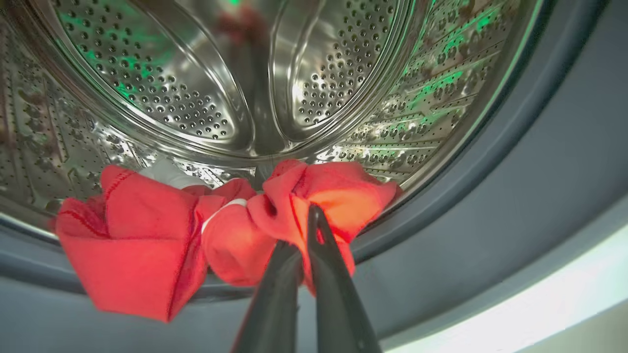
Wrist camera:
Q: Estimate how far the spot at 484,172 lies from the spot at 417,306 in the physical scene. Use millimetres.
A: Approx. 92 mm.
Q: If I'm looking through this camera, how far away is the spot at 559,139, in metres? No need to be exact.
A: Approx. 0.11 m.
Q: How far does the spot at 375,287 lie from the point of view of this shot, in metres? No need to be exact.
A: Approx. 0.16 m.
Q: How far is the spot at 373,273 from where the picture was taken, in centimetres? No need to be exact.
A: Approx. 17 cm.
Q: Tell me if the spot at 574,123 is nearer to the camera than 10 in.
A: Yes.
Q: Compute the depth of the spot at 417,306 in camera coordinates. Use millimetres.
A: Approx. 140 mm.
